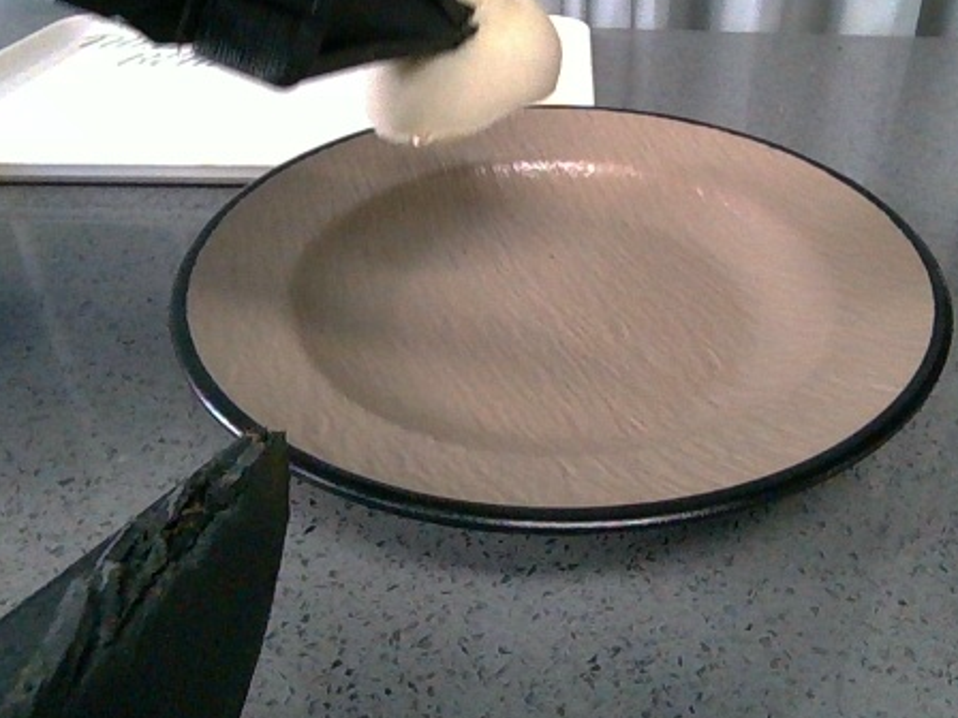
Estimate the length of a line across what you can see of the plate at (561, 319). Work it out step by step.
Physical size ≈ 20.5 cm
Edges: (174, 318), (950, 318)
Apparent size = 950 - 174 = 776 px
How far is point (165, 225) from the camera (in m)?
0.373
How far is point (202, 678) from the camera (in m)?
0.082
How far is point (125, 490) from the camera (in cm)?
23.8
